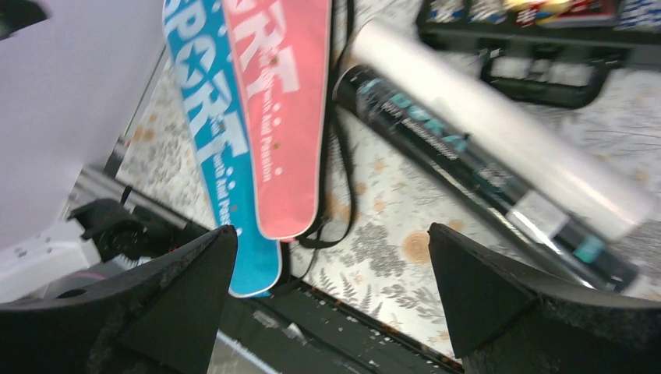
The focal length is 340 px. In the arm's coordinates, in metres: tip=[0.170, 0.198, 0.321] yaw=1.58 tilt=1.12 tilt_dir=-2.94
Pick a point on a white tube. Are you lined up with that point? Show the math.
White tube: at (606, 200)
Spot straight below the gripper: (425, 252)
Gap right in the image ≈ 0.184 m
Gap up in the image ≈ 0.045 m
Image right, in the arm's axes = (cos(yaw), sin(yaw)) = (cos(1.58), sin(1.58)) = (-0.009, 1.000)
Image up, in the arm's axes = (-sin(yaw), cos(yaw)) = (-1.000, -0.009)
Move = gap right × image right + gap up × image up = 0.184 × (-0.009, 1.000) + 0.045 × (-1.000, -0.009) = (-0.047, 0.184) m
New position = tip + move = (0.170, 0.198) + (-0.047, 0.184) = (0.123, 0.382) m
Length of the move = √((-0.047)² + 0.184²) = 0.190 m
Lined up (within 0.02 m)? 0.190 ≥ 0.02, so no
